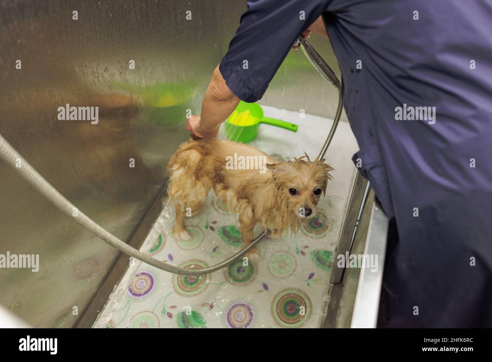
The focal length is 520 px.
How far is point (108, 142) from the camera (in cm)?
134.7
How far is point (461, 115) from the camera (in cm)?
92.6
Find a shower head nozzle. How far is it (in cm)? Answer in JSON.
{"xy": [319, 62], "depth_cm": 136.9}
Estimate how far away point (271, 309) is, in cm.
144.2
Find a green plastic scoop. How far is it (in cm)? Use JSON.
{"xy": [250, 122], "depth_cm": 182.7}
